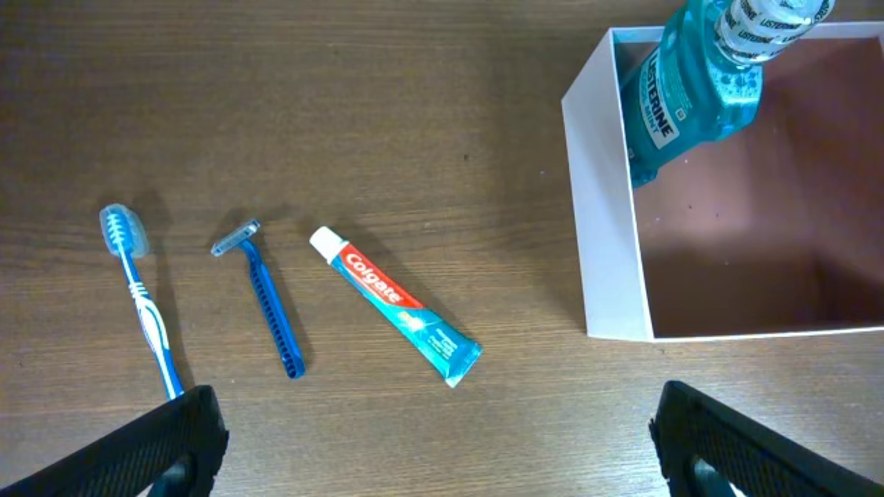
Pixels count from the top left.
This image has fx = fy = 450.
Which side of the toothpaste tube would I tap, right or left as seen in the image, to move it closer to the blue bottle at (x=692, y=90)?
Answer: left
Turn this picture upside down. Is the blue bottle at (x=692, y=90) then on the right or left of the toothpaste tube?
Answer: left
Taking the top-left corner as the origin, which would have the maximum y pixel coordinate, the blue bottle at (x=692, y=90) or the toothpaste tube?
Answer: the toothpaste tube
